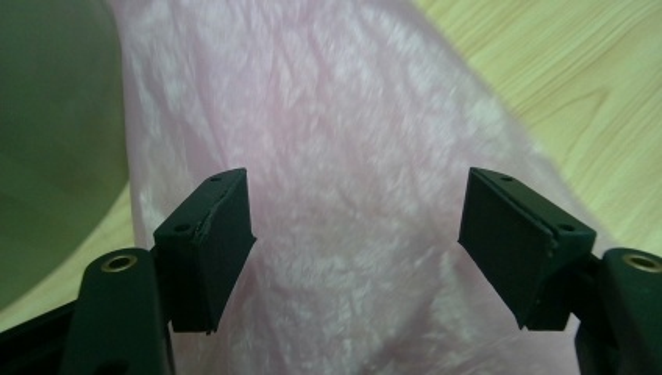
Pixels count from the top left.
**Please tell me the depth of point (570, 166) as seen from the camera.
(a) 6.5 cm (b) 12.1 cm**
(b) 12.1 cm

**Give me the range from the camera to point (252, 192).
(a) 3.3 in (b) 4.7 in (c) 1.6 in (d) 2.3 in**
(b) 4.7 in

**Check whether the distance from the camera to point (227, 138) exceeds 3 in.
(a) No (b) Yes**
(b) Yes

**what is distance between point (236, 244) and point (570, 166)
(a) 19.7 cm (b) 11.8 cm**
(b) 11.8 cm

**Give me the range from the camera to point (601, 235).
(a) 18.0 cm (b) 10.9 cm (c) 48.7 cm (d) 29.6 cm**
(b) 10.9 cm

